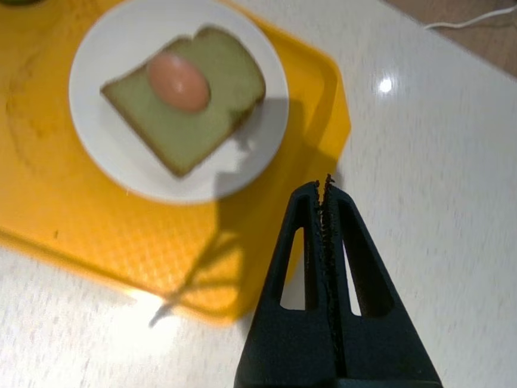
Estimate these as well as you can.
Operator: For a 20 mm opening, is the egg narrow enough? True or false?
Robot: false
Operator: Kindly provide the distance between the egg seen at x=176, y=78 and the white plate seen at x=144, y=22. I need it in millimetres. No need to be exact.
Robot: 78
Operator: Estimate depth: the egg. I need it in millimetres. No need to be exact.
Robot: 334
